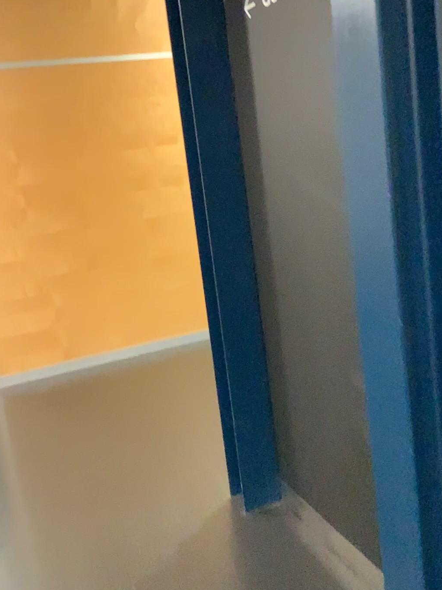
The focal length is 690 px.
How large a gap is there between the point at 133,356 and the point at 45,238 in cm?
102

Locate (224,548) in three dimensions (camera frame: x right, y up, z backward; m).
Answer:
(0.01, -0.89, -2.47)

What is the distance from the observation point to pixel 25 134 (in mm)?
4535

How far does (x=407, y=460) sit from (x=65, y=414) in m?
2.64

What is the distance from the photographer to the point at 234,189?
254 cm

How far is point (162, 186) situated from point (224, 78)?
102 inches

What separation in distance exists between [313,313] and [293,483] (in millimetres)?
831

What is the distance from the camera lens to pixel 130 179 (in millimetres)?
4850

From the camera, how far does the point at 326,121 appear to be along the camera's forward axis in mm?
1904

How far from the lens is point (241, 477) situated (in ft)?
8.94

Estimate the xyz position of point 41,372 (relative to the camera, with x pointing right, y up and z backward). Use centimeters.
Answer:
(-121, -52, -474)

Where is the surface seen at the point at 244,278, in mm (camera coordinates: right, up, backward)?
(88, 65, -2593)

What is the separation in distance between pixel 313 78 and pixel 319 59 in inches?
3.1

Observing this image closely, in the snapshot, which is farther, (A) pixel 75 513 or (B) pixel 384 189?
(A) pixel 75 513

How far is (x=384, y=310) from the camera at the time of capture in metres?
1.52

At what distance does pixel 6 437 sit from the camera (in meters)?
3.70

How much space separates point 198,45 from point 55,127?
2.47m

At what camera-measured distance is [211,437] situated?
11.1ft

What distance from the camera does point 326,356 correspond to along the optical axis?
217 cm
